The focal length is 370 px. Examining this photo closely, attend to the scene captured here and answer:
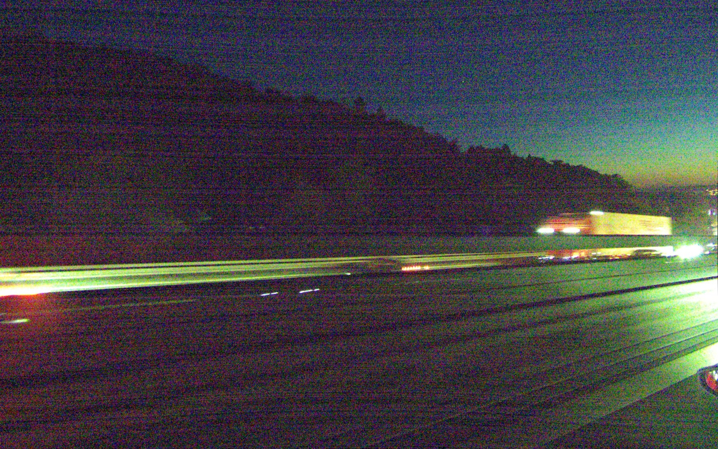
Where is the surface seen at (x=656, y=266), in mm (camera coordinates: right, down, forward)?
(4165, 537, 5202)

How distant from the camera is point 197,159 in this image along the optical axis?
2888 inches

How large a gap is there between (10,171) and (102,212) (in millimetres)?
53966

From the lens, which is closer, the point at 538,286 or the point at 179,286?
the point at 179,286

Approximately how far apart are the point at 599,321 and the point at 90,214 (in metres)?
44.5

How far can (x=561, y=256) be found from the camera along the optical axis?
4503 mm

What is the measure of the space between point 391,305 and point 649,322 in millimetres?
5205

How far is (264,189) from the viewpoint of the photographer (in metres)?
79.1

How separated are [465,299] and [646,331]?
405 centimetres

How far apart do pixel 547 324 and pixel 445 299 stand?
1522mm

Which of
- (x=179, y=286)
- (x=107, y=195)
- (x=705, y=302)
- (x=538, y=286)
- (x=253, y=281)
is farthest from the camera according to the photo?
(x=107, y=195)

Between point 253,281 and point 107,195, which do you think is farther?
point 107,195

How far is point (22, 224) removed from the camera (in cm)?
5700

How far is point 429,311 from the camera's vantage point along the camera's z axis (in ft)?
10.1

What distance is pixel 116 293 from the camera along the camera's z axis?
78.8 inches

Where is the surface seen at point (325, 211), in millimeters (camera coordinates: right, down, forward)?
(-4969, -2064, 50892)

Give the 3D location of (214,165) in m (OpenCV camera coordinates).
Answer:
(-30.86, -12.35, 76.98)

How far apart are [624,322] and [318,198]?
4506 centimetres

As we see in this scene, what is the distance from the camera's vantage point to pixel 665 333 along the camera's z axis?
17.8 ft

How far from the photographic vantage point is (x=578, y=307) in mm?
4235

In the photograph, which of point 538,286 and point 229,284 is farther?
point 538,286

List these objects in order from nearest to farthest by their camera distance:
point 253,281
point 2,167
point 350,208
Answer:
point 253,281 → point 350,208 → point 2,167

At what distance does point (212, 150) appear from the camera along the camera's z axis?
78.4 metres
